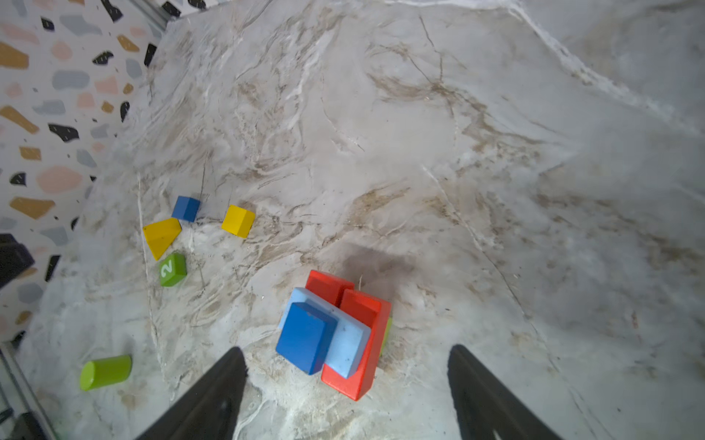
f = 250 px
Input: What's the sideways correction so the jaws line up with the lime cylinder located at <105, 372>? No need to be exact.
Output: left 29 centimeters
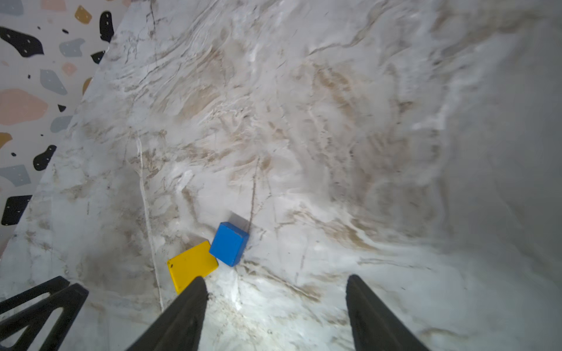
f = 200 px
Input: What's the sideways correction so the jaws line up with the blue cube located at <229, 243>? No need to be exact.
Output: left 4 centimeters
